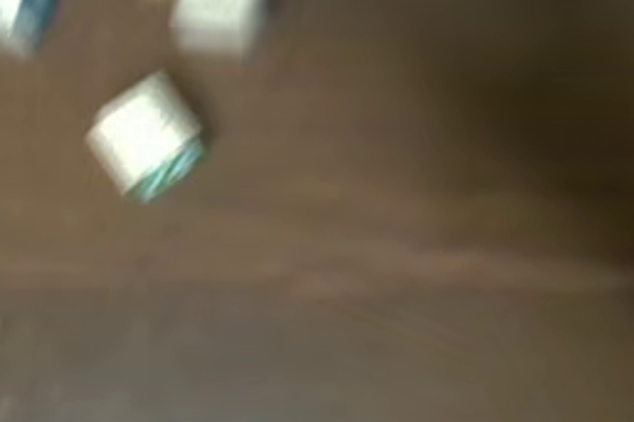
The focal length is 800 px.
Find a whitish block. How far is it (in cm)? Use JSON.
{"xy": [146, 139], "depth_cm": 32.8}
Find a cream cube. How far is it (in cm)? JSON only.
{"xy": [215, 23], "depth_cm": 33.6}
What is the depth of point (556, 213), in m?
0.357
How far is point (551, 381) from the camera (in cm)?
34.5
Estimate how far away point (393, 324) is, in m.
0.348
